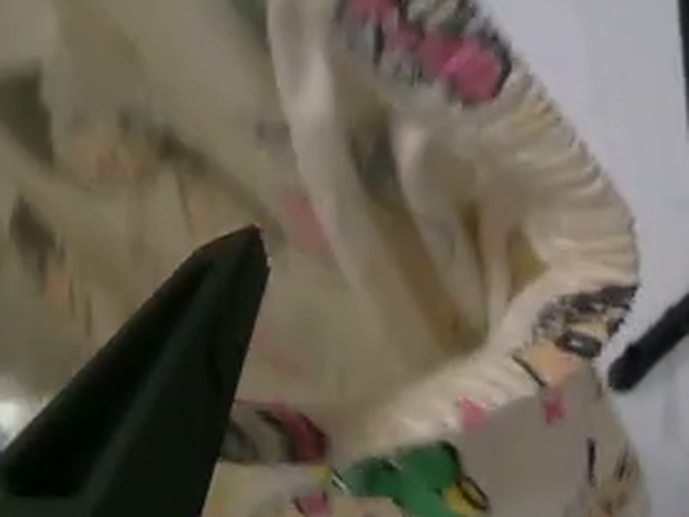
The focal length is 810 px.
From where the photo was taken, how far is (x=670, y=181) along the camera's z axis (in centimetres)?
117.8

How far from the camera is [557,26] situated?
1.441 meters

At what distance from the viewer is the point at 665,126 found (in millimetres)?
1235

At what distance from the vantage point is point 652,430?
0.992 meters

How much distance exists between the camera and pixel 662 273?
1.103 m

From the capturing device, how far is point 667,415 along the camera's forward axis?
99.3 centimetres

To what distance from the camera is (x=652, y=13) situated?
136.9 centimetres
